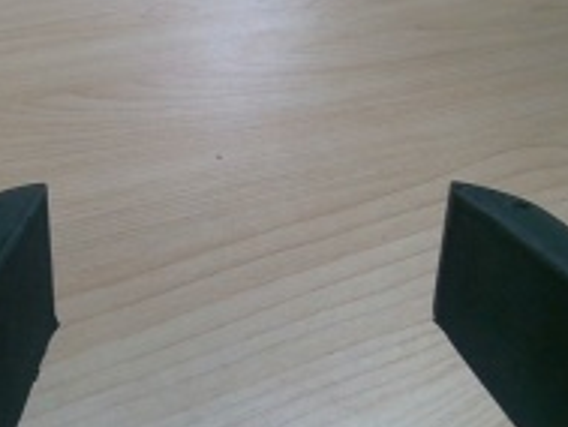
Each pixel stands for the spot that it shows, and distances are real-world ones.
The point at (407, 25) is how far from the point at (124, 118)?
18.1 centimeters
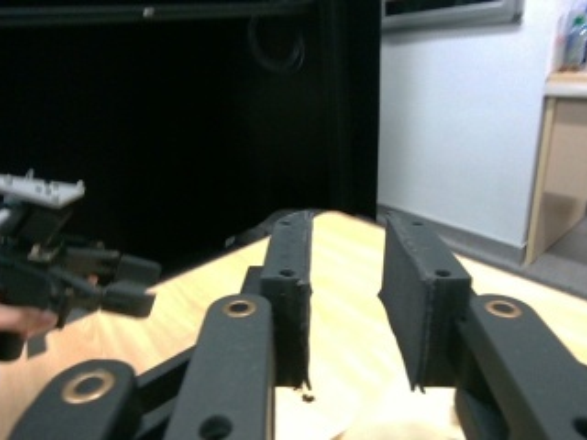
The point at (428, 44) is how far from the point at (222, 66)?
81.5 centimeters
